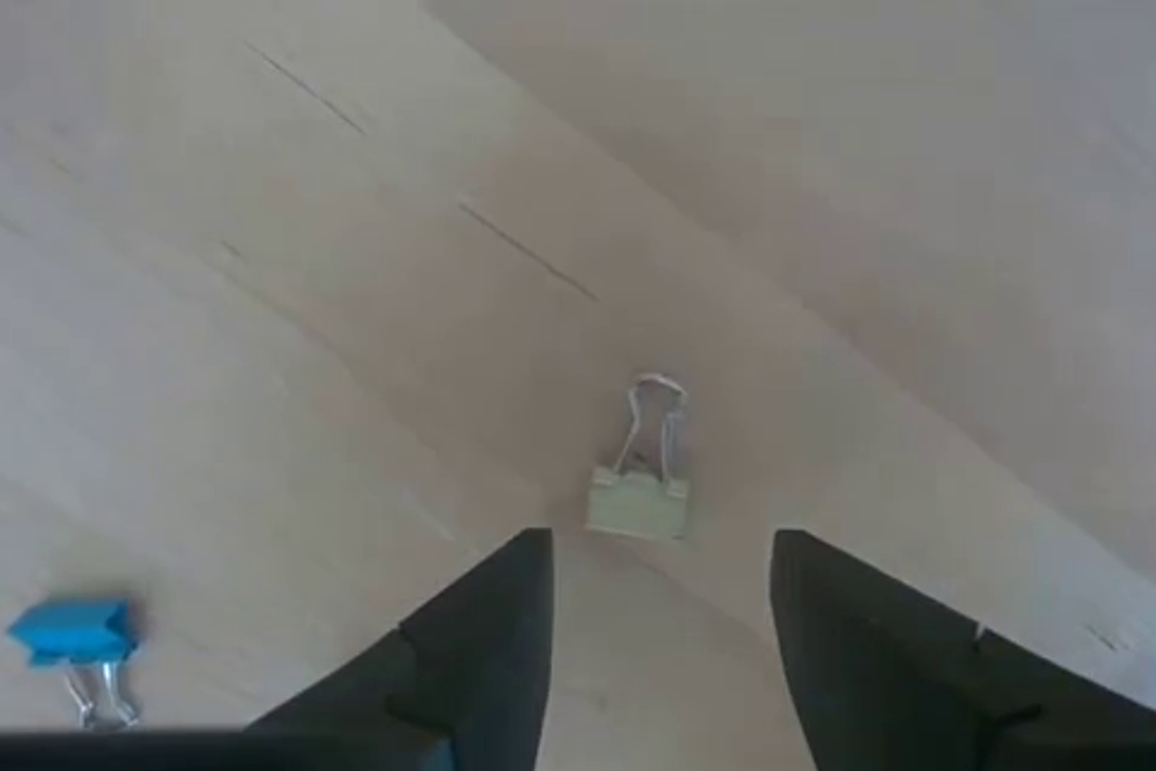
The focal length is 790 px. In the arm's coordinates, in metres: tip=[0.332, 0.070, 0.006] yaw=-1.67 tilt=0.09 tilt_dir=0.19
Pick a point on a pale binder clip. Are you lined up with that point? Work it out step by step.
Pale binder clip: at (641, 499)
Going straight down, the gripper lands at: (682, 531)
Error right in the picture ≈ -0.006 m
Error up in the picture ≈ 0.004 m
Picture right, in the arm's axes = (cos(yaw), sin(yaw)) = (cos(-1.67), sin(-1.67)) = (-0.099, -0.995)
Picture up, in the arm's axes = (-sin(yaw), cos(yaw)) = (0.995, -0.099)
Move = error right × picture right + error up × picture up = -0.006 × (-0.099, -0.995) + 0.004 × (0.995, -0.099) = (0.005, 0.006) m
Target = tip + move = (0.332, 0.070) + (0.005, 0.006) = (0.337, 0.076) m
Distance to move = √(0.005² + 0.006²) = 0.008 m
Lined up (within 0.02 m)? 0.008 < 0.02, so yes
